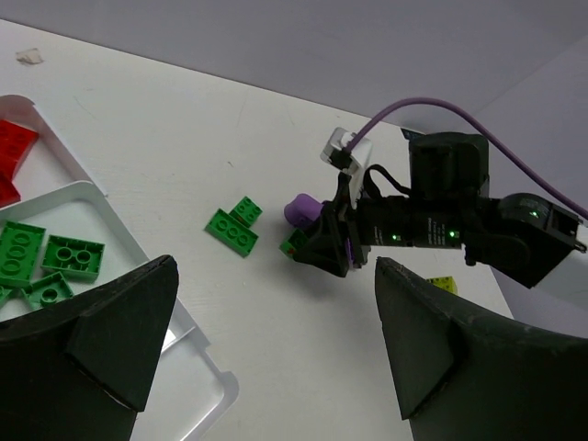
how far past the spot at pixel (341, 220) is the spot at pixel (281, 36), depth-wise -> 5.6 inches
I want to know how far the spot at pixel (439, 15) is from the camera. -> 22.8 inches
which one is more distant the spot at pixel (358, 348) or the spot at pixel (561, 180) -> the spot at pixel (561, 180)
Let me know the depth of the spot at pixel (502, 156). -> 32.7 inches
please estimate depth for the spot at pixel (74, 271) -> 12.8 inches
